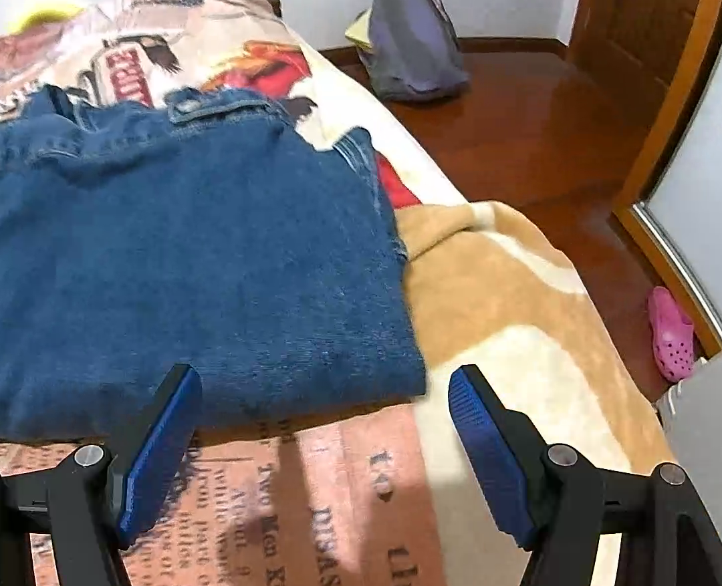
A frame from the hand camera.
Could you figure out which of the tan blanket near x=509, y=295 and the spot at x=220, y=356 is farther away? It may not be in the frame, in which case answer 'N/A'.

The tan blanket near x=509, y=295

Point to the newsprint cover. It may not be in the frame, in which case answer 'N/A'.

x=335, y=548

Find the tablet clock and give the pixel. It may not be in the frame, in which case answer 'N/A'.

N/A

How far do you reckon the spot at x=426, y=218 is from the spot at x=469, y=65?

Approximately 148.4 cm

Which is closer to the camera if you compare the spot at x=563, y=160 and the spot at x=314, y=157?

The spot at x=314, y=157

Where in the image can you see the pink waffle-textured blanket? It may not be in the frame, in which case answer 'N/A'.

N/A

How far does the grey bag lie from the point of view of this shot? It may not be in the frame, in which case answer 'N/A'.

Approximately 110.3 cm

